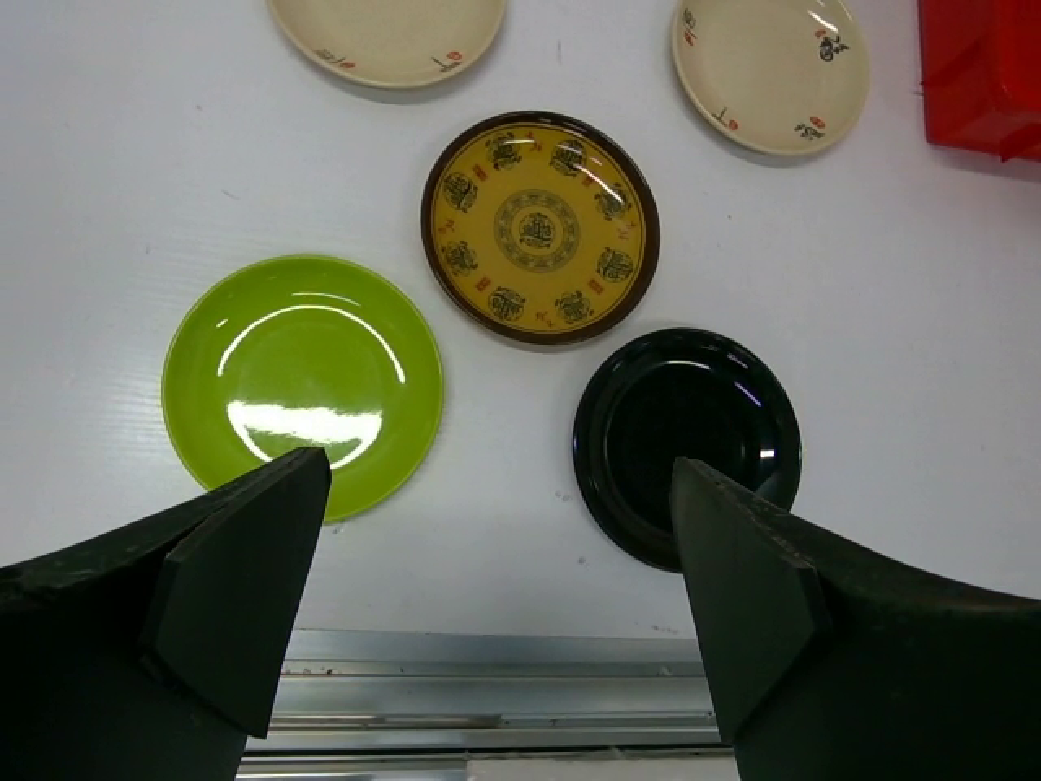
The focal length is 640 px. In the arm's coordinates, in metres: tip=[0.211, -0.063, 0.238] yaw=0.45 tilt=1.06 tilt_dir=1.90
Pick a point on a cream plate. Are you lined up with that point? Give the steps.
Cream plate: pixel (775, 74)
Spot straight below the gripper: (430, 487)
Offset right in the image ≈ 0.236 m
Offset up in the image ≈ 0.297 m
Image right, in the arm's axes = (cos(yaw), sin(yaw)) = (cos(0.45), sin(0.45)) = (0.900, 0.435)
Image up, in the arm's axes = (-sin(yaw), cos(yaw)) = (-0.435, 0.900)
Move = offset right · image right + offset up · image up = 0.236 · (0.900, 0.435) + 0.297 · (-0.435, 0.900) = (0.083, 0.370) m
Goal = tip + move = (0.211, -0.063) + (0.083, 0.370) = (0.294, 0.307) m
Distance to move = √(0.083² + 0.370²) = 0.379 m
Lined up (within 0.02 m)? 0.379 ≥ 0.02, so no
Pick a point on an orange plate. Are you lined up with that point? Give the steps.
Orange plate: pixel (540, 215)
Spot straight below the gripper: (430, 487)
Offset right in the image ≈ 0.063 m
Offset up in the image ≈ 0.171 m
Image right, in the arm's axes = (cos(yaw), sin(yaw)) = (cos(0.45), sin(0.45)) = (0.900, 0.435)
Image up, in the arm's axes = (-sin(yaw), cos(yaw)) = (-0.435, 0.900)
Move = offset right · image right + offset up · image up = 0.063 · (0.900, 0.435) + 0.171 · (-0.435, 0.900) = (-0.018, 0.181) m
Goal = tip + move = (0.211, -0.063) + (-0.018, 0.181) = (0.193, 0.118) m
Distance to move = √((-0.018)² + 0.181²) = 0.182 m
Lined up (within 0.02 m)? 0.182 ≥ 0.02, so no
